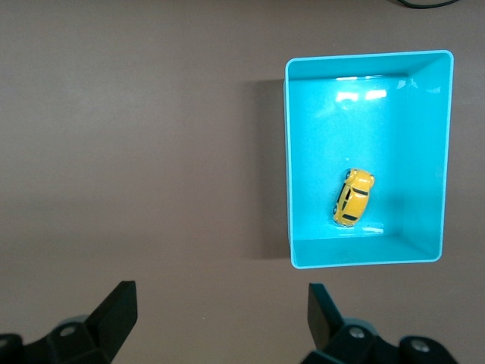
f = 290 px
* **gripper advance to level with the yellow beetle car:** 0.357 meters
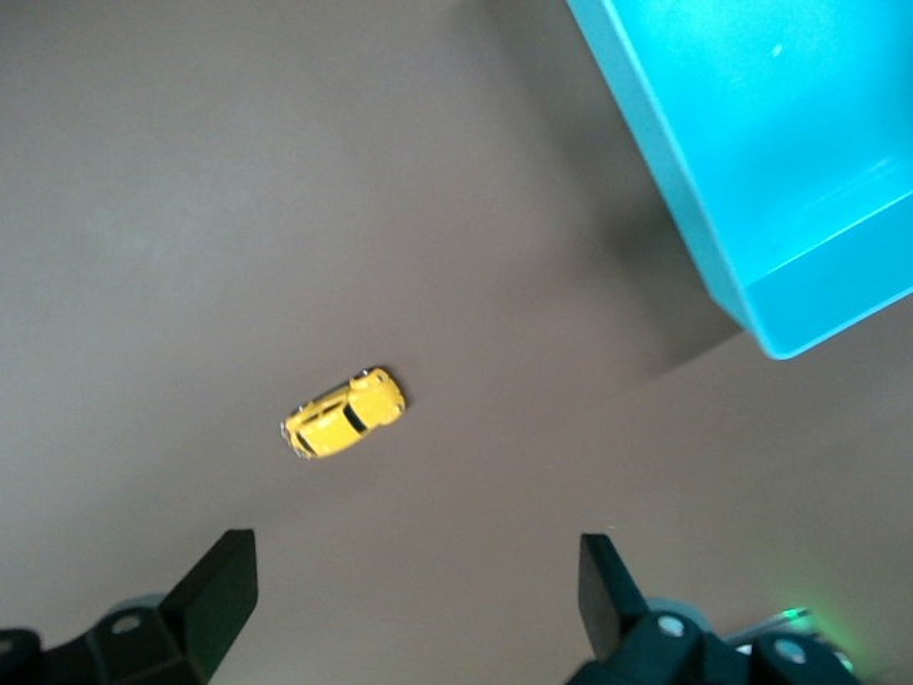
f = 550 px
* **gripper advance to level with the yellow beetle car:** 0.296 meters
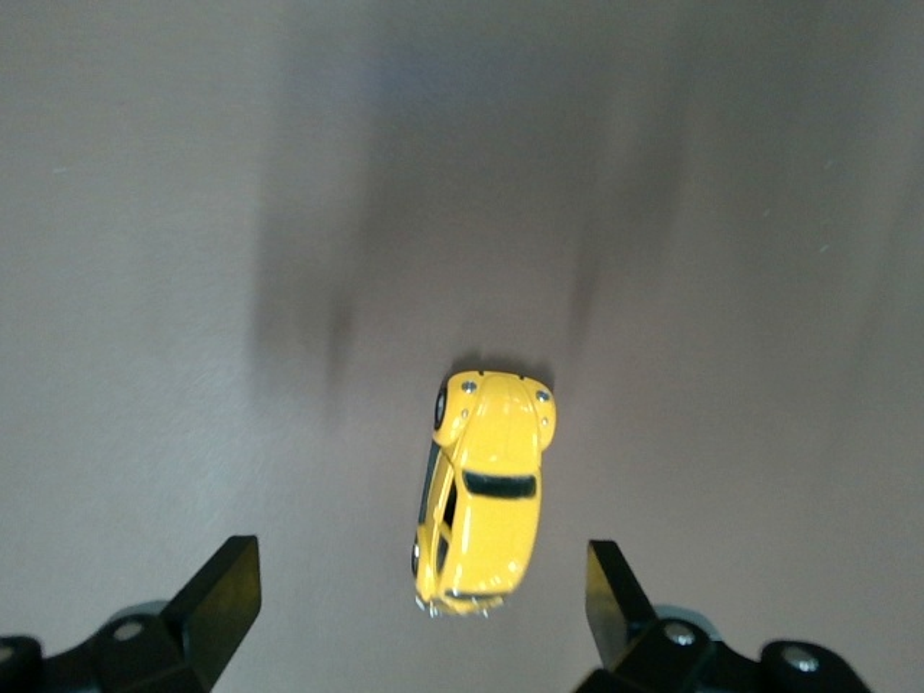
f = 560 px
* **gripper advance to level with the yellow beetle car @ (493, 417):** 0.054 meters
